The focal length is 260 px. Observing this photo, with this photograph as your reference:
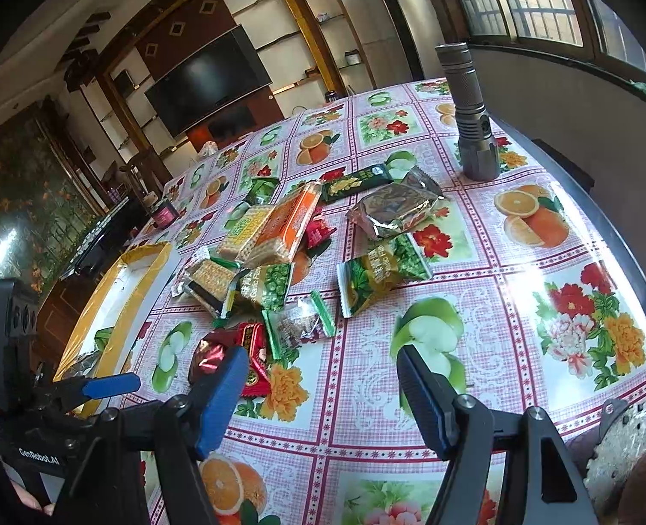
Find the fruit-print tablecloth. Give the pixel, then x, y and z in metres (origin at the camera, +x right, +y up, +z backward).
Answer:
[518,289], at (0.136, -0.016, -0.147)

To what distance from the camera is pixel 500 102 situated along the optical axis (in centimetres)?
108.0

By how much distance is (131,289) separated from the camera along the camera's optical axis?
15.01 inches

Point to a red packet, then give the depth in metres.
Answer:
[254,342], 0.181 metres

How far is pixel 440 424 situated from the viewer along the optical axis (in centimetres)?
6.3

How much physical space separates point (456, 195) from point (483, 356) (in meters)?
0.171

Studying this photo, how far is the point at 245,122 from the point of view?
2248 millimetres

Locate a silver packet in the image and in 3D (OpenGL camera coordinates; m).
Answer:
[393, 207], at (0.061, 0.048, -0.222)

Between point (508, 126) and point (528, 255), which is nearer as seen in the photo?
point (528, 255)

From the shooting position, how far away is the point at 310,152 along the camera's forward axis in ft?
1.353

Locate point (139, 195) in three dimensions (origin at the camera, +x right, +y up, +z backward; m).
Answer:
(-1.149, 0.438, -1.329)

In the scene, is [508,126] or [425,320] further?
[508,126]

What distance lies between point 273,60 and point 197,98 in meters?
0.798

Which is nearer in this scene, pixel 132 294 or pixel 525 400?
pixel 525 400

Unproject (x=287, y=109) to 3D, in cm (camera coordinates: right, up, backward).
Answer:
(-33.3, 143.8, -216.7)

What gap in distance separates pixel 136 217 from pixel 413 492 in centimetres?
221.0

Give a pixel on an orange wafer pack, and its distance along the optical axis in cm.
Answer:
(286, 225), 24.5 cm

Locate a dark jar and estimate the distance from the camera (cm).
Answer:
(164, 214), 51.0 cm

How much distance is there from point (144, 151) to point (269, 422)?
191.2 centimetres

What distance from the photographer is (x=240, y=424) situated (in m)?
0.153

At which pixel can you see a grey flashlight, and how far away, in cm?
(471, 113), 19.8 cm

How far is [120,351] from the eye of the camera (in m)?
0.244

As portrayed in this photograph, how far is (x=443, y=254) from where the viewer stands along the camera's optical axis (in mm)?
195
